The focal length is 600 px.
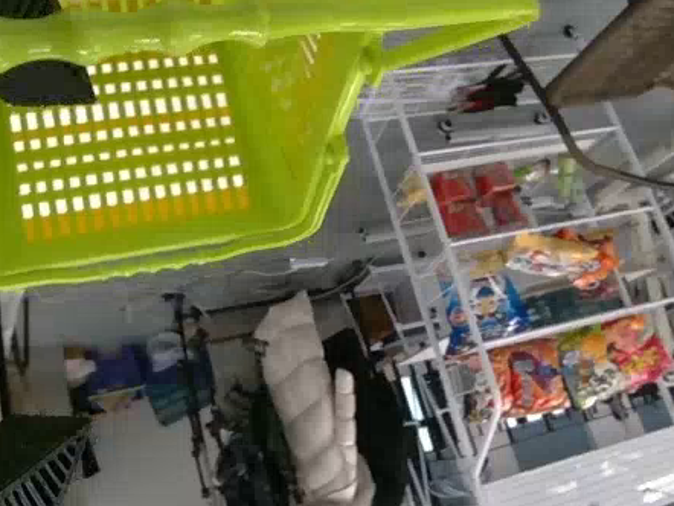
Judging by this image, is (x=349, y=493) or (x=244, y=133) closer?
(x=244, y=133)

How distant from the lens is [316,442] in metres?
3.337

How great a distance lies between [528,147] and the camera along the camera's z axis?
1.877 m

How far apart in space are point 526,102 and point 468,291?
86.0 centimetres

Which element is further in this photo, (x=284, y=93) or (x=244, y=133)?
(x=244, y=133)

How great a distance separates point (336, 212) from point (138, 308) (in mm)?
1370

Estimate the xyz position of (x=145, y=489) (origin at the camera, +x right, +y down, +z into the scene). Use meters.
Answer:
(-1.471, 1.824, 4.496)

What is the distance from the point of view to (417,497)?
3.920 meters

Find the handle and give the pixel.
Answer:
(200, 31)

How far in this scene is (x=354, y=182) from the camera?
8.915 feet

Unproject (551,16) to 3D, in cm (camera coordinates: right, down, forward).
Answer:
(67.0, -74.5, 191.2)

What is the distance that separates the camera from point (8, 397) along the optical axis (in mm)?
1909

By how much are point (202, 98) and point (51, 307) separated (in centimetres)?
303.7

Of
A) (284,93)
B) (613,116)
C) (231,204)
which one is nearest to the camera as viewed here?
(284,93)

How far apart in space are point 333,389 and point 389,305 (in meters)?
0.919

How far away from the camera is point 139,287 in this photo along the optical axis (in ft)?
10.438

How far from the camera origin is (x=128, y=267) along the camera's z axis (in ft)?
1.473

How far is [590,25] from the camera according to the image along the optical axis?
201.4 cm
